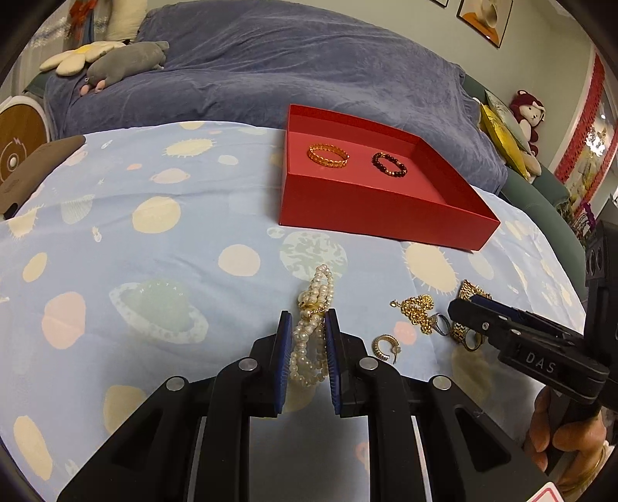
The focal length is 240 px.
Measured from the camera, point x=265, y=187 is 0.229 meters away.
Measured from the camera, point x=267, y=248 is 0.177 meters away.
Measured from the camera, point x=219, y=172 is 0.229 meters away.
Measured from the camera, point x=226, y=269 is 0.155 meters away.
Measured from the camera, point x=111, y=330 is 0.103 meters away.
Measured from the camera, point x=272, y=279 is 0.160 meters away.
